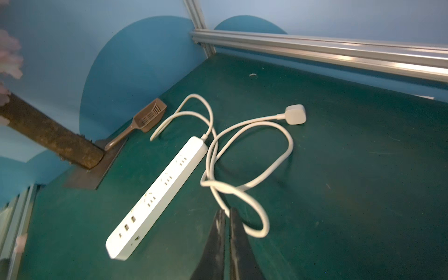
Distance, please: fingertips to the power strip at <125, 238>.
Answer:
Approximately 25.4 centimeters.
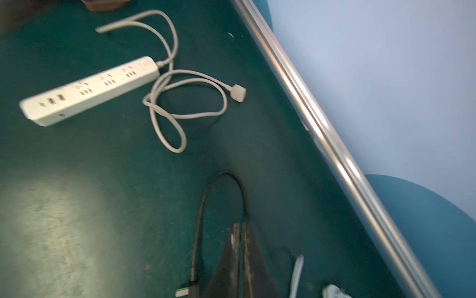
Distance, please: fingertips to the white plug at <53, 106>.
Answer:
Approximately 39.5 centimeters.
